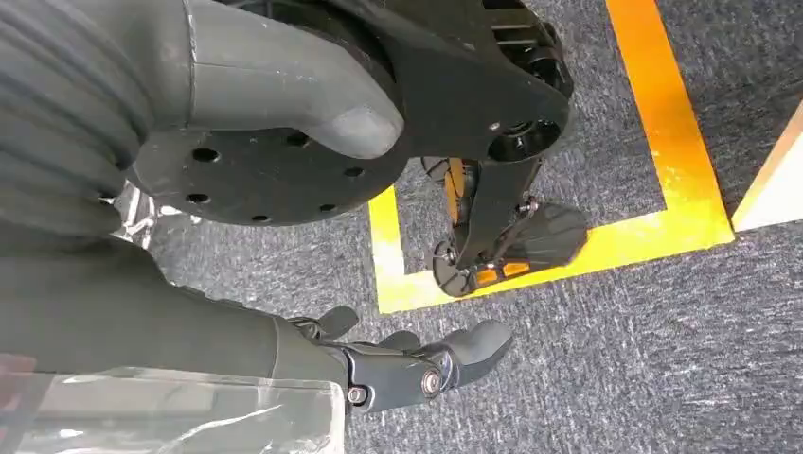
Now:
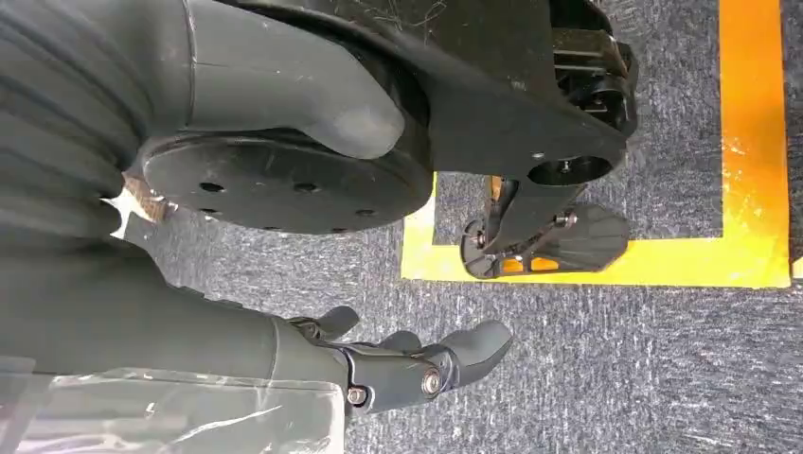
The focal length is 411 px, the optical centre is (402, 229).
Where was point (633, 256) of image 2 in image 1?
[594, 243]
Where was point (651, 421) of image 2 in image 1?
[650, 397]
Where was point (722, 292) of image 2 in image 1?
[680, 259]
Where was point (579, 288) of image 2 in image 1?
[553, 284]
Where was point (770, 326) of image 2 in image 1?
[729, 280]
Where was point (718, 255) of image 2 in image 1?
[667, 226]
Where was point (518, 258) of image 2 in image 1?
[490, 266]
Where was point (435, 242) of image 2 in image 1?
[407, 272]
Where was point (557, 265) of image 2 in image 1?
[527, 266]
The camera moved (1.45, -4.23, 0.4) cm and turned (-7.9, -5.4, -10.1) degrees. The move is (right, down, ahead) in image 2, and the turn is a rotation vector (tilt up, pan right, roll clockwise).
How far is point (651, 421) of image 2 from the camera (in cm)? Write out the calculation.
Match in image 1: (650, 397)
Lens distortion: small
Corrected for the turn = (650, 397) rotated by (7.9, 5.4, 10.1) degrees = (661, 386)
Parallax in y = 386 - 421 = -35 px
Pixels from centre = 386 - 229 = 157 px
Depth = (focal length * move down - pixels from centre * move ahead) / parallax = (411 * (-4.23) - 157 * 0.4) / (-35) = (-1738.53 - 62.8) / (-35) = -1801.33 / (-35) = 51.5 cm
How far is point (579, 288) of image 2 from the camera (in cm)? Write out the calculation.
Match in image 1: (553, 284)
Lens distortion: small
Corrected for the turn = (553, 284) rotated by (7.9, 5.4, 10.1) degrees = (589, 258)
Parallax in y = 258 - 288 = -30 px
Pixels from centre = 258 - 229 = 29 px
Depth = (focal length * move down - pixels from centre * move ahead) / parallax = (411 * (-4.23) - 29 * 0.4) / (-30) = (-1738.53 - 11.6) / (-30) = -1750.13 / (-30) = 58.3 cm
